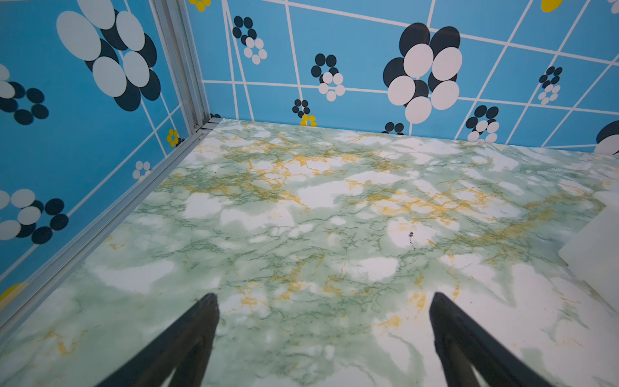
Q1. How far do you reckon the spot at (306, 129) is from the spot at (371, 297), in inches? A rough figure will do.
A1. Approx. 13 in.

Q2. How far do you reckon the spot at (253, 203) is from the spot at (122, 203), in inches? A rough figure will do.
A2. Approx. 8 in.

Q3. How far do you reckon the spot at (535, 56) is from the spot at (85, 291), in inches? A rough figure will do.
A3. Approx. 28 in.

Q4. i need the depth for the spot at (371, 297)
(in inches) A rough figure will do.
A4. Approx. 8 in.

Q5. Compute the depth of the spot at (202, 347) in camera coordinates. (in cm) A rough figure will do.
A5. Approx. 9 cm.

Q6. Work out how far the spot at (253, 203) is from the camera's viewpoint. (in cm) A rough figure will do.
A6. Approx. 27 cm.

